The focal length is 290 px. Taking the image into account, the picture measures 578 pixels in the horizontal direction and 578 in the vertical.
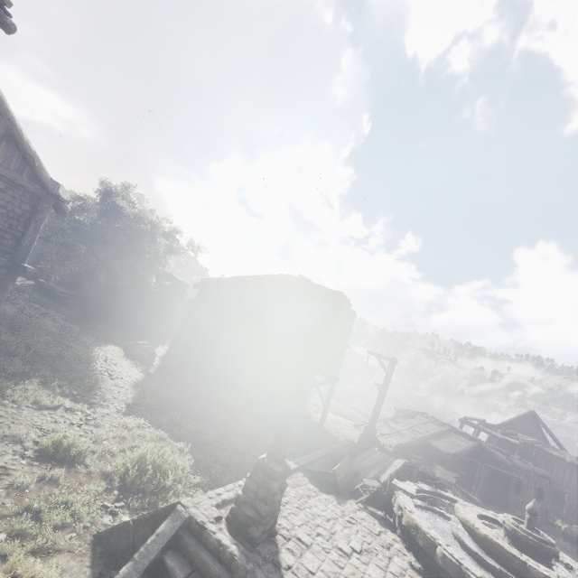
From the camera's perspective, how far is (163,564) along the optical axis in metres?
4.51

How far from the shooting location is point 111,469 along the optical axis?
25.8 feet

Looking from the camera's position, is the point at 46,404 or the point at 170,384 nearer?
the point at 46,404

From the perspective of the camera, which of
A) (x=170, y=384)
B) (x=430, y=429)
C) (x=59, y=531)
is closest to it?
(x=59, y=531)

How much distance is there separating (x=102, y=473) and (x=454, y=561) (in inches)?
332

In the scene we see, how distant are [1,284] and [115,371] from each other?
6190 millimetres

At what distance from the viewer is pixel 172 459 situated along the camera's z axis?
8.84 meters

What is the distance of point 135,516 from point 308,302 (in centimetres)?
632

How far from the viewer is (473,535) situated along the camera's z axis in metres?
7.16

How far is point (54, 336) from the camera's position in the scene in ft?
49.7

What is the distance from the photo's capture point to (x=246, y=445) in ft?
42.4

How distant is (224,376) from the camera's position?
2466cm

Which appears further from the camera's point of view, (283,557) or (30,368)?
(30,368)

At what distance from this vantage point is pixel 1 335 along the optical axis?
12.0 metres

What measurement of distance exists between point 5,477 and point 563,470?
1538 inches

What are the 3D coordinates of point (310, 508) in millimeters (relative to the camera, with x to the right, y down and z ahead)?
(509, 5279, 6938)

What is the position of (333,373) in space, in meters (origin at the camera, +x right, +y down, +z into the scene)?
(3.60, 6.80, 23.27)

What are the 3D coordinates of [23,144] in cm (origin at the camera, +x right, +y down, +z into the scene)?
(-896, -488, 973)

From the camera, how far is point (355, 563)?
5652 millimetres

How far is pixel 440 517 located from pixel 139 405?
1177 centimetres

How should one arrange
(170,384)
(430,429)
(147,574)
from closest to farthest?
1. (147,574)
2. (170,384)
3. (430,429)

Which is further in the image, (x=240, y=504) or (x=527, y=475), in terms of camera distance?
(x=527, y=475)

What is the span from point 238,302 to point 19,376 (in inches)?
548
